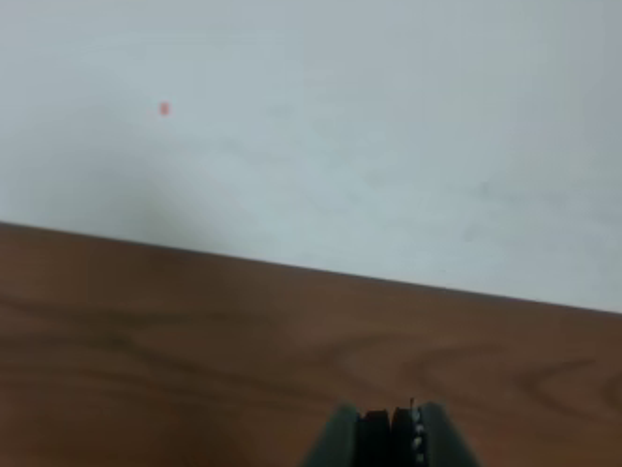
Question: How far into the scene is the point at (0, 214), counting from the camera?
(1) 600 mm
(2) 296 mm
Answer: 1

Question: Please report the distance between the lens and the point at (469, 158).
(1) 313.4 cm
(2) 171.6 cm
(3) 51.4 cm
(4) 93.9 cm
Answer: 3

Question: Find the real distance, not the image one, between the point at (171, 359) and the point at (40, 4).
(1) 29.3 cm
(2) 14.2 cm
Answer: 1

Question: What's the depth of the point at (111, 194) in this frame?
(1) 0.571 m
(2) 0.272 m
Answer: 1

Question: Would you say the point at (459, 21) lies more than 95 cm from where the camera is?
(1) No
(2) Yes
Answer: 1

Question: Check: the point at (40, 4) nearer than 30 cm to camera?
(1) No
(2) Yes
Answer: 1

